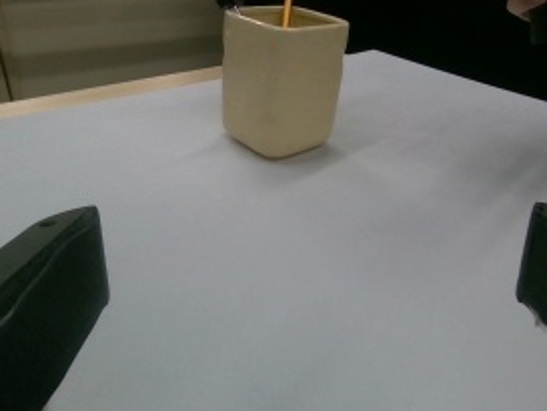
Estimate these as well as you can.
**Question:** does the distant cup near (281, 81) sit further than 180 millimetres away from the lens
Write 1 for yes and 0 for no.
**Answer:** 1

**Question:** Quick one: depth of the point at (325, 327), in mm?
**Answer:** About 224 millimetres

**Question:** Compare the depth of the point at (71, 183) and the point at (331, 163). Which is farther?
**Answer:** The point at (331, 163)

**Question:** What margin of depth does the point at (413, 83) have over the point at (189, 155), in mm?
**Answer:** About 227 millimetres

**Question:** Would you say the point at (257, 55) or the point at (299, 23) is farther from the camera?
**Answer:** The point at (299, 23)

